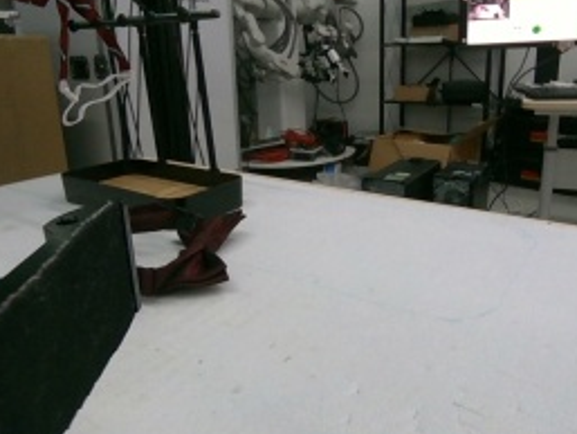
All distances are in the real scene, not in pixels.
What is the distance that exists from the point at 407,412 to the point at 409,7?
338.6 centimetres

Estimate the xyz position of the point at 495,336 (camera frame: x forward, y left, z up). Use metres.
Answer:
(0.264, -0.113, -0.065)

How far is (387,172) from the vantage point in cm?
180.7

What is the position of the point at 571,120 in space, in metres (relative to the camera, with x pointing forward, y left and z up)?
(2.433, -1.472, 0.502)

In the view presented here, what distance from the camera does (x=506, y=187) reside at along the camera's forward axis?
8.972 ft

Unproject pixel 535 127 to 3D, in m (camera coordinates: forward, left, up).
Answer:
(2.614, -1.373, 0.499)

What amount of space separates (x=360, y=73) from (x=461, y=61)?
0.70 m

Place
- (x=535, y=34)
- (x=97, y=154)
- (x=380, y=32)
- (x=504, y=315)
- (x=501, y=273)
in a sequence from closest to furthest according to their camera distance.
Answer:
(x=504, y=315), (x=501, y=273), (x=535, y=34), (x=97, y=154), (x=380, y=32)

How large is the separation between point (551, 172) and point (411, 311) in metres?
1.66

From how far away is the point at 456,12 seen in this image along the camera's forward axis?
9.669ft

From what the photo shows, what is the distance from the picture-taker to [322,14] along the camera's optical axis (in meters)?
3.22

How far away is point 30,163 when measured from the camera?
197.3 centimetres

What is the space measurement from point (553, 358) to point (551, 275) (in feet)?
0.33

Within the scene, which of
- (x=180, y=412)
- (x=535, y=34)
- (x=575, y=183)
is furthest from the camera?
(x=575, y=183)

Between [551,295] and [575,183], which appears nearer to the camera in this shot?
[551,295]

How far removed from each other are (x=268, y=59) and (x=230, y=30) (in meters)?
0.37

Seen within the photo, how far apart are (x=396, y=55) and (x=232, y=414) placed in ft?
11.40

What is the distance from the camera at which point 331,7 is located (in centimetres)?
334.1

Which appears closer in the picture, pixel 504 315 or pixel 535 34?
pixel 504 315

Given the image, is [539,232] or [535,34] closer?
[539,232]

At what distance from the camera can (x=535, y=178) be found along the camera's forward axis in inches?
106.02

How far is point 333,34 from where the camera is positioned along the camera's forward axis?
3.15 meters

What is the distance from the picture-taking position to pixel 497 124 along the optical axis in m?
2.70
